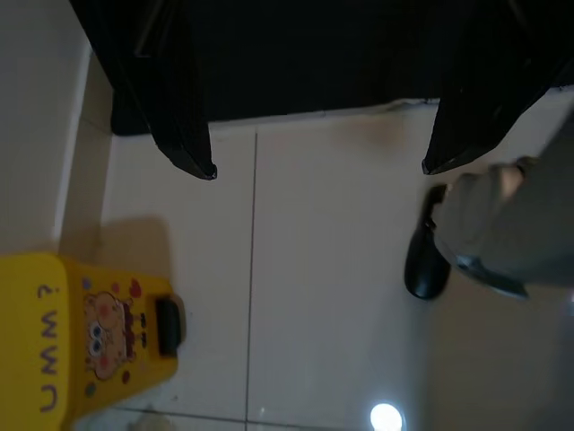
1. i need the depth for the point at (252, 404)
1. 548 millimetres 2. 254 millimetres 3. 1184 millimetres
1.
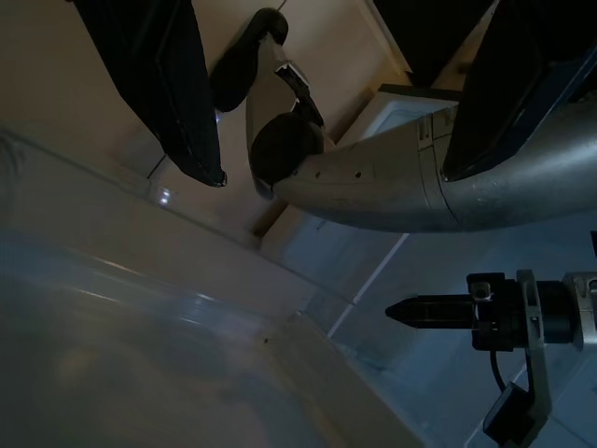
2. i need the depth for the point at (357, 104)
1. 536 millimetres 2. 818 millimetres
2.
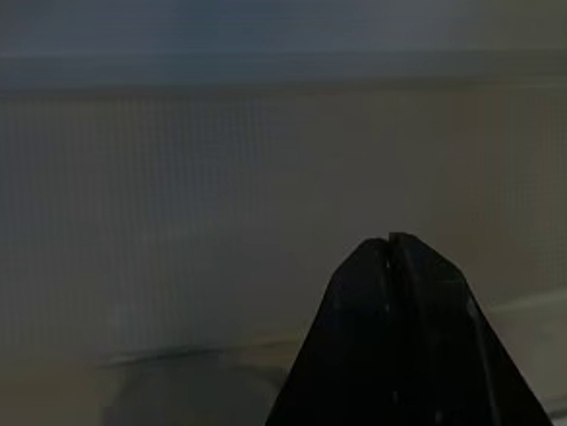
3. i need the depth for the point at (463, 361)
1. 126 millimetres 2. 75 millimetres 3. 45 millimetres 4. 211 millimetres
2.
